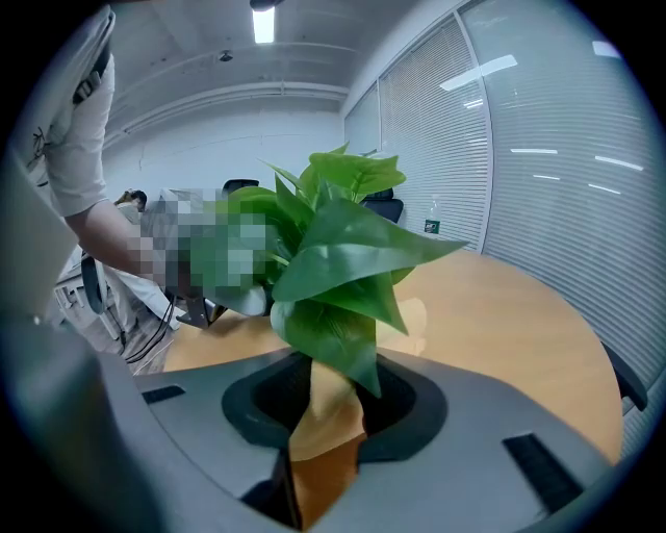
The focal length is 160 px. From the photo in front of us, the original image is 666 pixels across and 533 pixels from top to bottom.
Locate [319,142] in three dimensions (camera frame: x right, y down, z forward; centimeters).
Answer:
(-26.9, -210.1, 223.8)

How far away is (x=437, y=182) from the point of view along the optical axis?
2.930 ft

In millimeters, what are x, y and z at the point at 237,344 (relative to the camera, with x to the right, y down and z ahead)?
(-129, 102, 176)

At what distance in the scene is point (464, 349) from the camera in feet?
0.516

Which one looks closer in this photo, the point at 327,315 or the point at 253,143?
the point at 327,315

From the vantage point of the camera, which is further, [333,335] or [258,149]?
[258,149]

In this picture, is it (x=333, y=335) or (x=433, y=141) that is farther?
(x=433, y=141)

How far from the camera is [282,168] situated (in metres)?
2.283

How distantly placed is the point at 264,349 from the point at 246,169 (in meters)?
2.977

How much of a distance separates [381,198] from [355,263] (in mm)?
1481

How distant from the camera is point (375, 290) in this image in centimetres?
8.2

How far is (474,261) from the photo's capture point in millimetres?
478

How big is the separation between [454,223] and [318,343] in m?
1.101

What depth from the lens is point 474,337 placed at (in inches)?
6.74

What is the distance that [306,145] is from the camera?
2.220 meters

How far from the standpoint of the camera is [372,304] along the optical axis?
79 millimetres

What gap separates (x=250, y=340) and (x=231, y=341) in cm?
2.7
